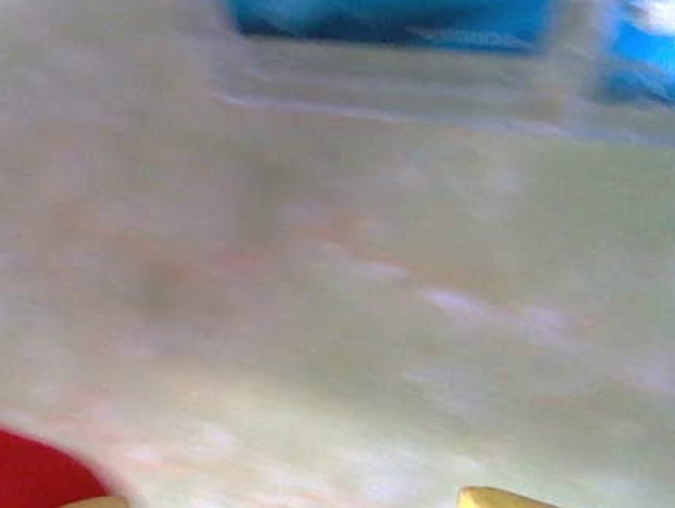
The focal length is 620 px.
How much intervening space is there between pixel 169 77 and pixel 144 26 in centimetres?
2.0

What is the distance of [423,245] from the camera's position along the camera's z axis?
173 mm

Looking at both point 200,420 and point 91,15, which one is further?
point 91,15

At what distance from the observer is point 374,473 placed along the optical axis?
16.5 centimetres

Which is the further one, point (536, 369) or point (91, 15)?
point (91, 15)

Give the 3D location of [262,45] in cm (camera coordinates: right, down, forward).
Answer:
(-2.3, -6.2, 18.7)

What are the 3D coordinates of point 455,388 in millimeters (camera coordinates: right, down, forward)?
(31, 36, 166)

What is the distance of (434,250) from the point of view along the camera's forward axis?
172 mm

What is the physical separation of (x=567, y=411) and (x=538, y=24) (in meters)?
0.10

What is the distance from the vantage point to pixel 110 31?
0.20m

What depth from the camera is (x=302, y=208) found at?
0.587ft

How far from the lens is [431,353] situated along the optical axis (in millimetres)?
168

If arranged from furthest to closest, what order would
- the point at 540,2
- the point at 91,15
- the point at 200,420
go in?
the point at 91,15 > the point at 200,420 > the point at 540,2

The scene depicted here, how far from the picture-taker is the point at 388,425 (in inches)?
6.56

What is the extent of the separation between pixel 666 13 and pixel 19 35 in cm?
18.8

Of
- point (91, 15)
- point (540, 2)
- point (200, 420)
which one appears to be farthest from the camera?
point (91, 15)

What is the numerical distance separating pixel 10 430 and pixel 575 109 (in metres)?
0.19

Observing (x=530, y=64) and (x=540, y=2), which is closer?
(x=540, y=2)

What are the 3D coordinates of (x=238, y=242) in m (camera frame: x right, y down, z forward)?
(-0.029, -0.003, 0.180)

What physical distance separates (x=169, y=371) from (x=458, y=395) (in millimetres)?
81

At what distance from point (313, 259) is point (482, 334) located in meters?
0.05

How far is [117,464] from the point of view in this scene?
0.17 metres

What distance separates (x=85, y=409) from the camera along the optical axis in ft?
0.59
